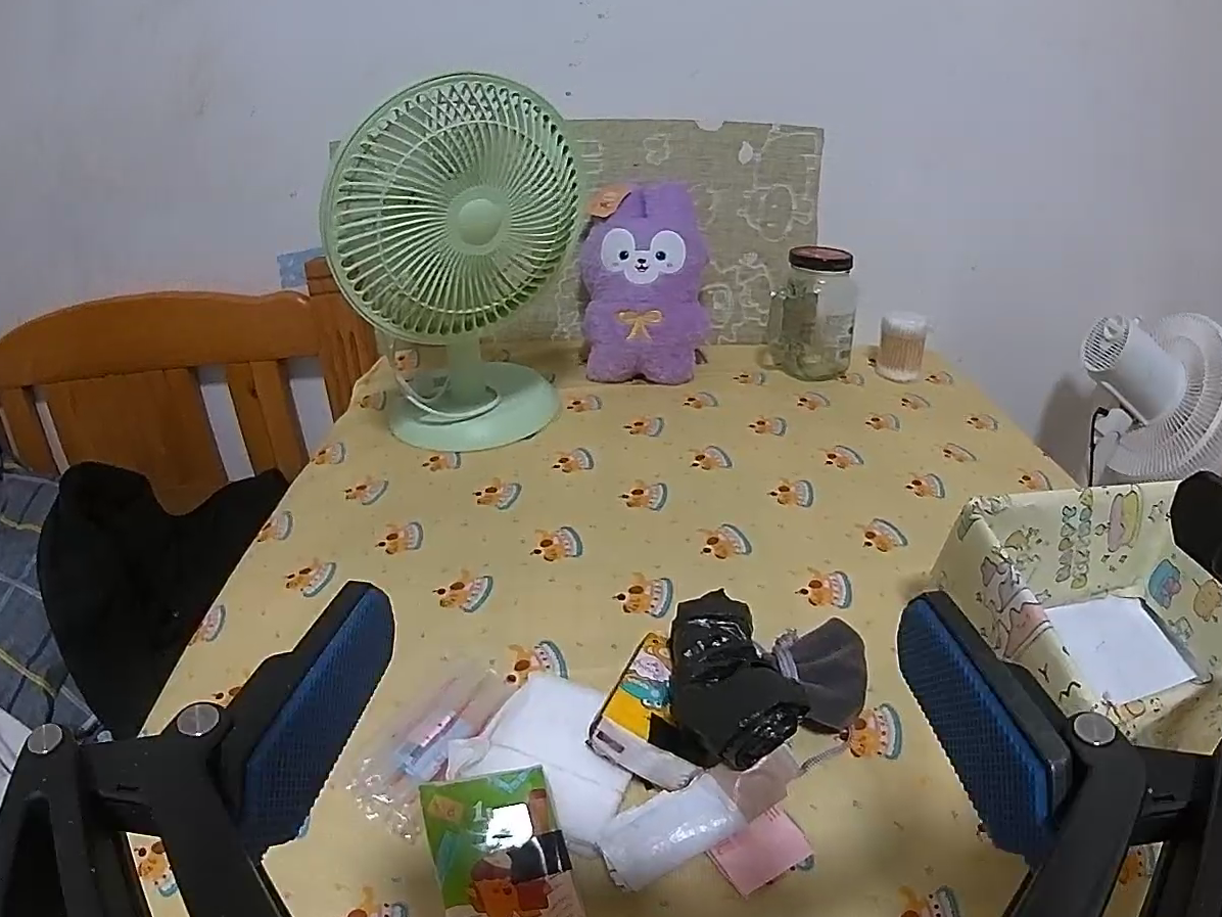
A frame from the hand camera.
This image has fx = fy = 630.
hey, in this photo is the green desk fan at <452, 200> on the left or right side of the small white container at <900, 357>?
Left.
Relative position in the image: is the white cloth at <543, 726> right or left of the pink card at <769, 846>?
Left.
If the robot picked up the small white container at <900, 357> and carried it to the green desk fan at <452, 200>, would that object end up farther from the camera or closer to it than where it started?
Closer.
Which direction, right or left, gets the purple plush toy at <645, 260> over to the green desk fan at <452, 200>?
Left.
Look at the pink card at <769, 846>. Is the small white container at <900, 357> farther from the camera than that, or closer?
Farther.
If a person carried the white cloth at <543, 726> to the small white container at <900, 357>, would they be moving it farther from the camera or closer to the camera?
Farther.
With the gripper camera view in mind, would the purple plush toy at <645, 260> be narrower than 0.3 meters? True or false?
True.
